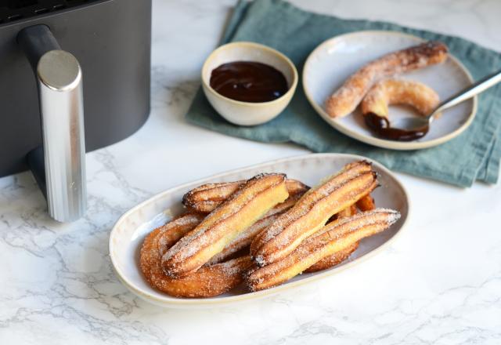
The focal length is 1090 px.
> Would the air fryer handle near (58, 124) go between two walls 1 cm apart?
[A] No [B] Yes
A
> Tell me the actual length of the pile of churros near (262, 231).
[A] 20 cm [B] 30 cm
A
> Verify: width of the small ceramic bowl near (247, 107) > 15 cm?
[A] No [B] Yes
A
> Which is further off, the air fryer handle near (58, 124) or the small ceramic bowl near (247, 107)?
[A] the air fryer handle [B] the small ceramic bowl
B
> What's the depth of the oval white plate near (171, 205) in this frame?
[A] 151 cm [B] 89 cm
B
